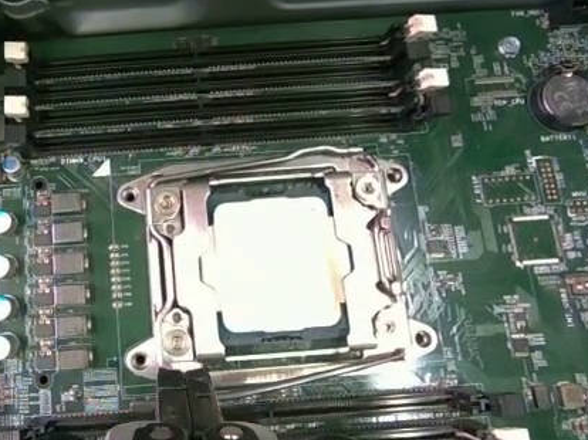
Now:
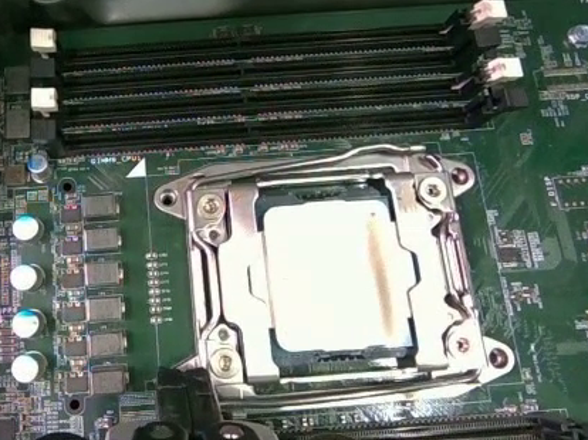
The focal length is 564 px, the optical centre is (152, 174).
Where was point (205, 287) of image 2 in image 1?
[161, 275]
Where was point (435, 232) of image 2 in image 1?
[369, 225]
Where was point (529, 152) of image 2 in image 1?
[458, 153]
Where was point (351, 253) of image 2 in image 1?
[292, 245]
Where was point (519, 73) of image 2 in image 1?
[445, 82]
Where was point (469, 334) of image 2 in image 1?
[396, 317]
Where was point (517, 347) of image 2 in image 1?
[441, 328]
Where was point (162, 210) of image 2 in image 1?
[124, 206]
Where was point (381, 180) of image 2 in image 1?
[321, 179]
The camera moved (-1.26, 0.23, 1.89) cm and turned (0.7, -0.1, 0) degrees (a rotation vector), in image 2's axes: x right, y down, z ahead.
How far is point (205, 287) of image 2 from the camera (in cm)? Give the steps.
Match in image 1: (161, 275)
Lens distortion: small
Corrected for the turn = (161, 275) rotated by (-0.7, 0.1, 0) degrees = (162, 282)
Parallax in x = 162 − 205 = -43 px
Pixels from centre = 162 − 152 = 10 px
Depth = (focal length × move right − pixels from centre × move ahead) ÷ parallax = (564 × (-1.26) − 10 × 1.89) ÷ (-43) = (-710.64 − 18.9) ÷ (-43) = -729.54 ÷ (-43) = 17.0 cm
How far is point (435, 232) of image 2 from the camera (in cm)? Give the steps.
Match in image 1: (369, 225)
Lens distortion: small
Corrected for the turn = (369, 225) rotated by (-0.7, 0.1, 0) degrees = (370, 232)
Parallax in x = 370 − 435 = -65 px
Pixels from centre = 370 − 152 = 218 px
Depth = (focal length × move right − pixels from centre × move ahead) ÷ parallax = (564 × (-1.26) − 218 × 1.89) ÷ (-65) = (-710.64 − 412.02) ÷ (-65) = -1122.66 ÷ (-65) = 17.3 cm
